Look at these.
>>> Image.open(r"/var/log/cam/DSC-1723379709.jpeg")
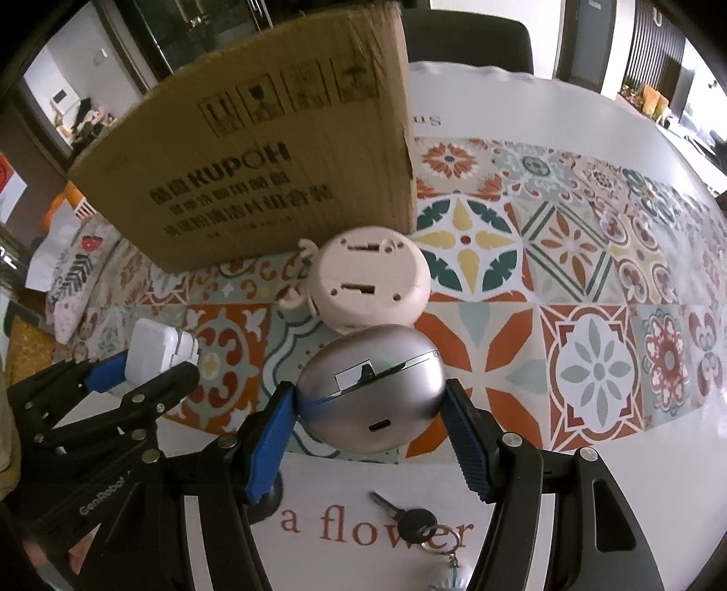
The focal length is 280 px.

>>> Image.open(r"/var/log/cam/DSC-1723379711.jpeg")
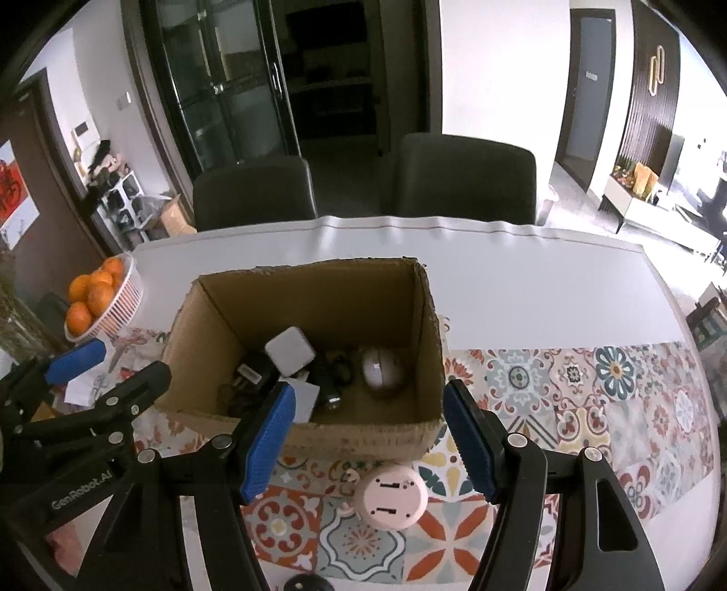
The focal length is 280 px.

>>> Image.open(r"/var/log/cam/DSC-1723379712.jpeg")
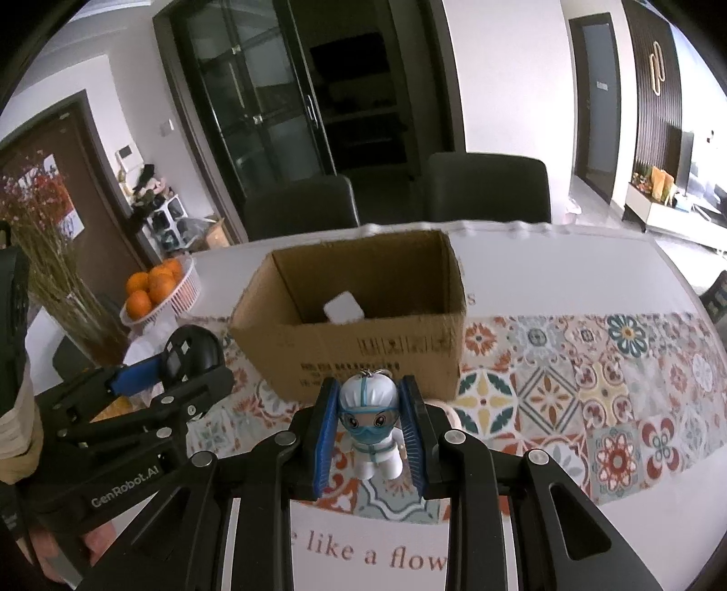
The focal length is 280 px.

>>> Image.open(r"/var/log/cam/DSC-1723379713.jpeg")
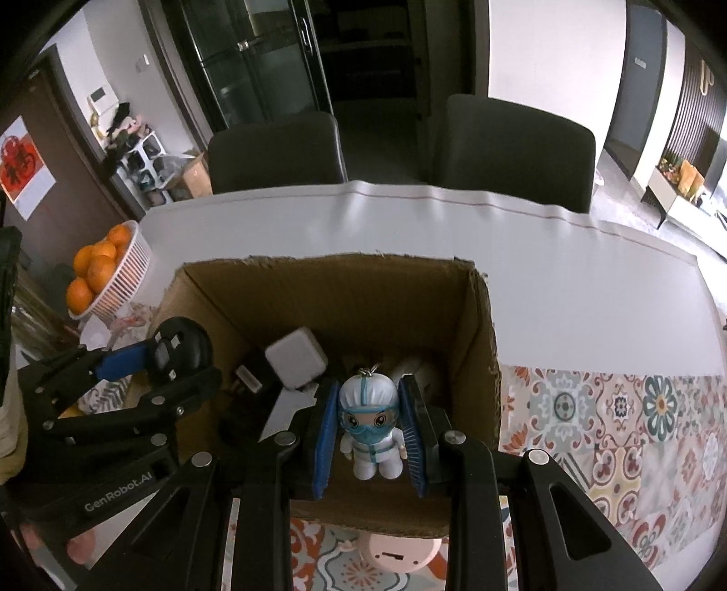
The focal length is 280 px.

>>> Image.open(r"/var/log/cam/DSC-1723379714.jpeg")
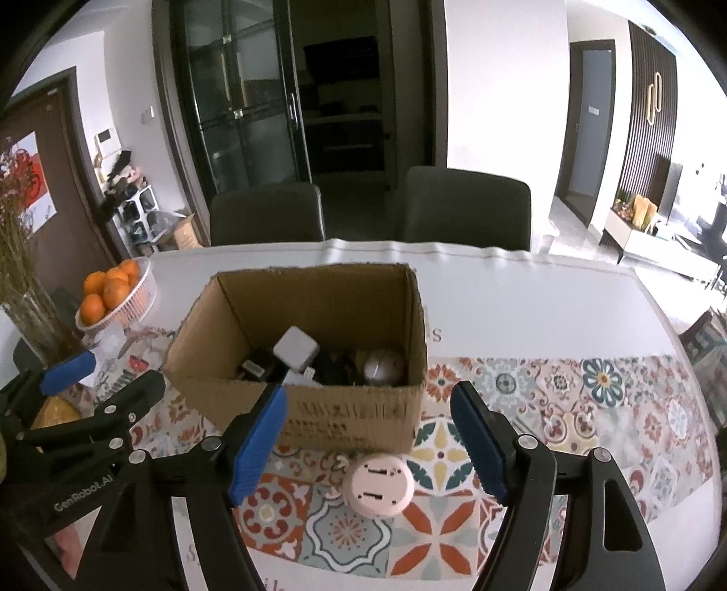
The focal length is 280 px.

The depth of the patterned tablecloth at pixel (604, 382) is 30.8 centimetres.
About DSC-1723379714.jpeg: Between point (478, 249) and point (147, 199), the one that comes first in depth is point (478, 249).
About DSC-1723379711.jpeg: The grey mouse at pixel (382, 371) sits 30.4 centimetres from the camera.
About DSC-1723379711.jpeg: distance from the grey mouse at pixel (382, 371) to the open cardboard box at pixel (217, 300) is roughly 20.2 centimetres
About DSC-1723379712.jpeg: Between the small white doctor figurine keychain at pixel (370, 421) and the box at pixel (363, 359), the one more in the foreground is the small white doctor figurine keychain.
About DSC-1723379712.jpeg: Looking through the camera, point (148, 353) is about 38.1 centimetres away.
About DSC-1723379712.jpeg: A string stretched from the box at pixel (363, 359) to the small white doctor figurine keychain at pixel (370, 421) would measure 16.1 centimetres.
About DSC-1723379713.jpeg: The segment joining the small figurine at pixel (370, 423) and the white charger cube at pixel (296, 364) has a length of 14.5 centimetres.
